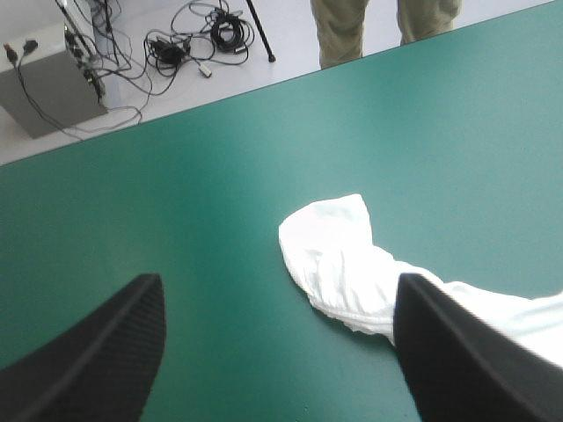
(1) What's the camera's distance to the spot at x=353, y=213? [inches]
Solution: Its depth is about 20 inches.
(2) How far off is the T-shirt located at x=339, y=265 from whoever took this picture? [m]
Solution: It's 0.46 meters away.
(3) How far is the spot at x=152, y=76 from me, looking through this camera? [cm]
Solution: It's roughly 192 centimeters from the lens.
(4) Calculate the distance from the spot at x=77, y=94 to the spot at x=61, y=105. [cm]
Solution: Looks like 8 centimeters.
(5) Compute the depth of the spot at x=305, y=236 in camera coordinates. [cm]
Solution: Roughly 49 centimeters.
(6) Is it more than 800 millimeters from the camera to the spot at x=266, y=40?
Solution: yes
